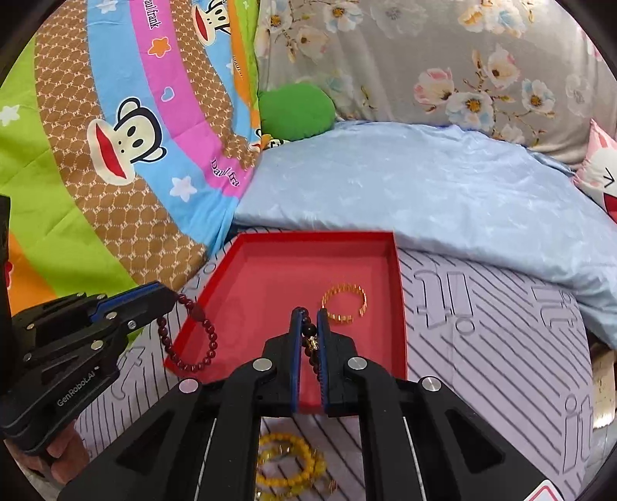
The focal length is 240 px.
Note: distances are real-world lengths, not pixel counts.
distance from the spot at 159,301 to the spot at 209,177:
47.7 cm
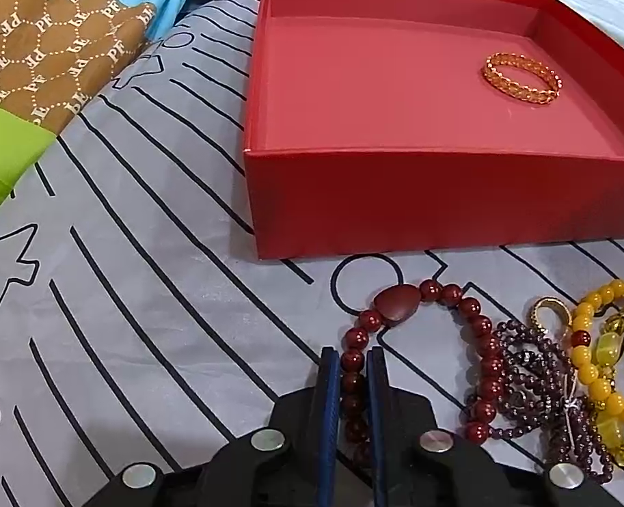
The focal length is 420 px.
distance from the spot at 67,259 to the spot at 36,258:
1.6 cm
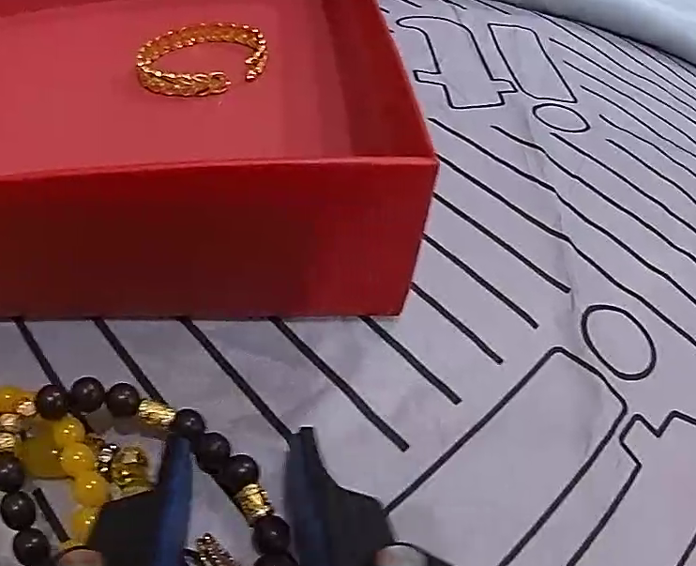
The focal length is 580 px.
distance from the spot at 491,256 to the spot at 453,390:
5.0 cm
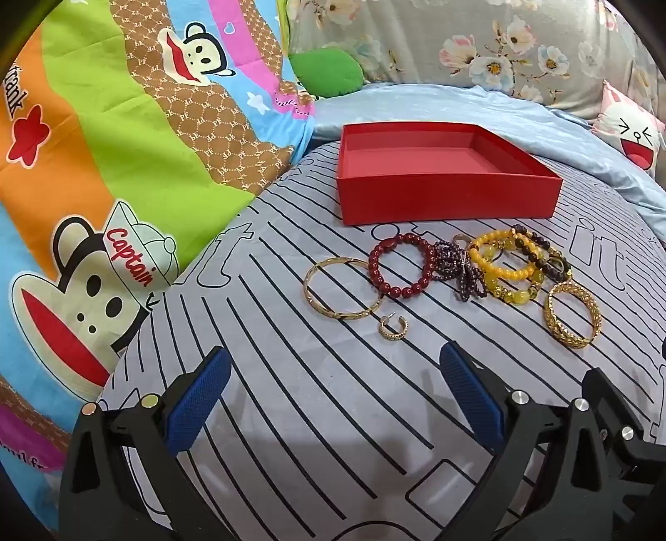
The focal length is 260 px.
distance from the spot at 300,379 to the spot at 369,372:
4.0 cm
